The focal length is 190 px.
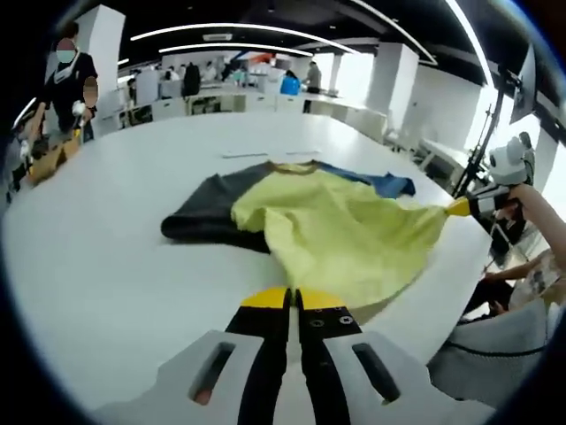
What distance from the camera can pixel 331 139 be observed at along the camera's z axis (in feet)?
2.311

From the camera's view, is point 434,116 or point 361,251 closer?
point 361,251

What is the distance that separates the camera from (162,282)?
18.0cm

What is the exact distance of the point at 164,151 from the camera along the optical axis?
451 mm

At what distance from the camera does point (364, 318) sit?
18.4 centimetres

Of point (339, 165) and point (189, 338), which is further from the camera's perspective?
point (339, 165)

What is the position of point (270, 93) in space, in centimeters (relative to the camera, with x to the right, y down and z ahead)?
(-26.6, -148.3, 209.8)

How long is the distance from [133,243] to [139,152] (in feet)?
1.341

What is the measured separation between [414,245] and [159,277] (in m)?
0.373

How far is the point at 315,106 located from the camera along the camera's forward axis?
3216 mm

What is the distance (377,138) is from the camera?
315.0cm

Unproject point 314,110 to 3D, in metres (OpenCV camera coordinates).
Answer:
(0.458, -1.896, 3.276)

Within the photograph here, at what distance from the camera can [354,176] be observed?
0.451 m

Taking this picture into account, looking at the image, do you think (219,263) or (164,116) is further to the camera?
(164,116)

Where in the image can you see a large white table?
[106,266]

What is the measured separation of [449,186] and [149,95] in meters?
3.901

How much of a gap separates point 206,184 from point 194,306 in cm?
23.4

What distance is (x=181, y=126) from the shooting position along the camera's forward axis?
0.658 metres
